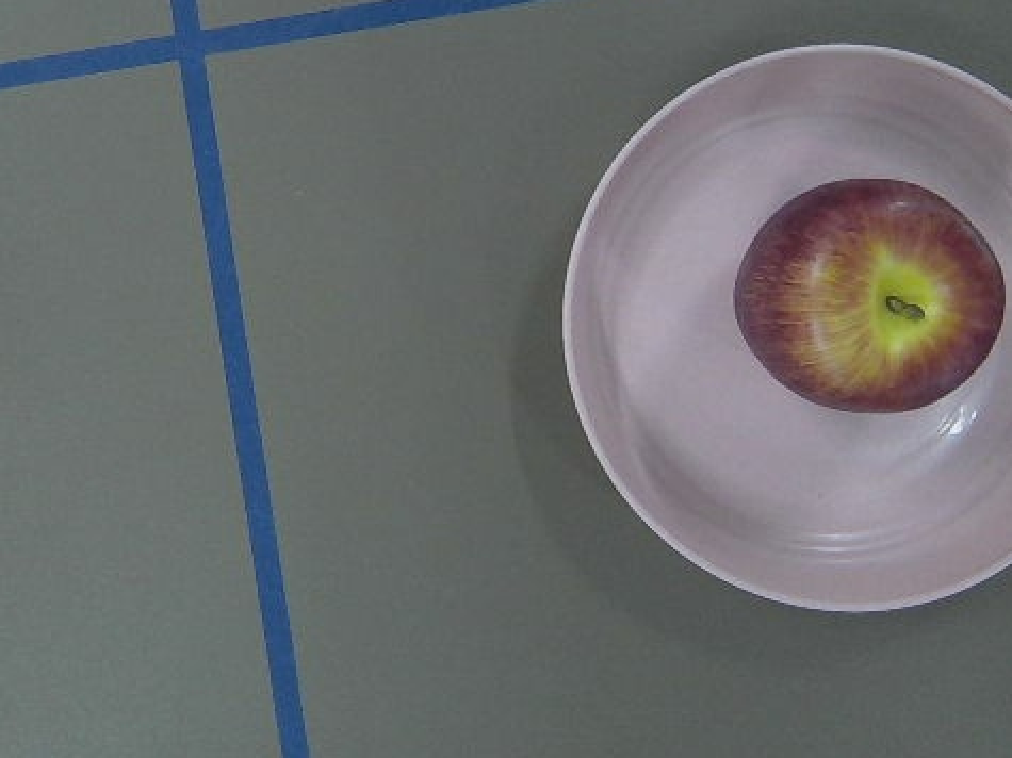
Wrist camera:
<question>Work out how far the plate is from the camera's viewpoint. No need to be exact.</question>
<answer>0.37 meters</answer>
<question>need width of the apple
No need to be exact.</question>
<answer>0.08 meters</answer>
